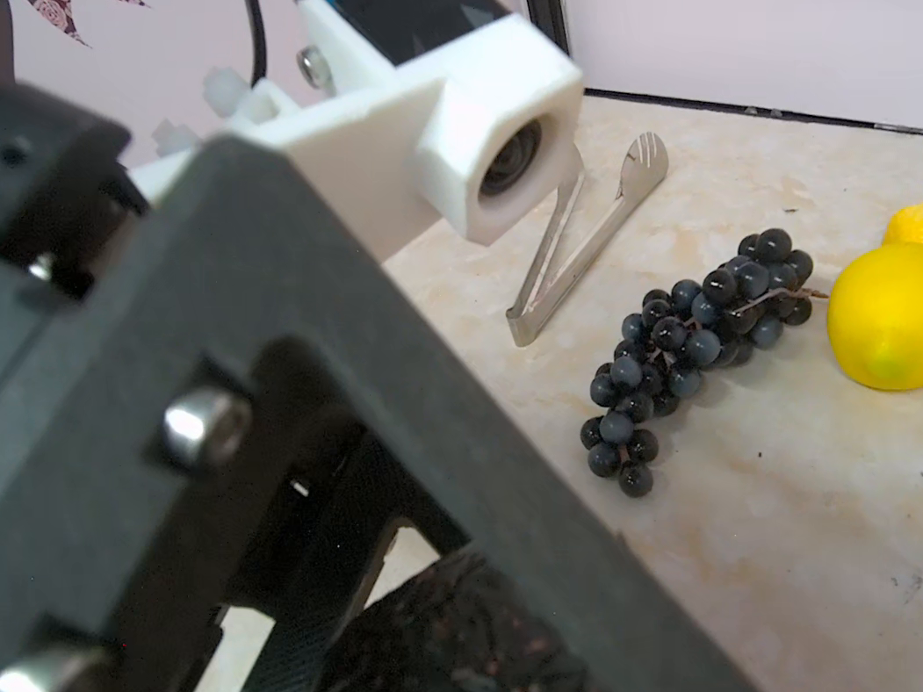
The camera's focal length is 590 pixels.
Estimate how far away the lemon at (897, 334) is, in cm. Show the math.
Real size: about 7.3 cm
Endpoints: (897, 242), (897, 390)
Size in pixels = 390 - 242 = 148 px
Distance = focal length * real size / size in pixels = 590 * 7.3 / 148 = 29.1 cm
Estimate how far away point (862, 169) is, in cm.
46.1
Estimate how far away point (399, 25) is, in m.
0.108
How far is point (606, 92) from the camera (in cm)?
74.4
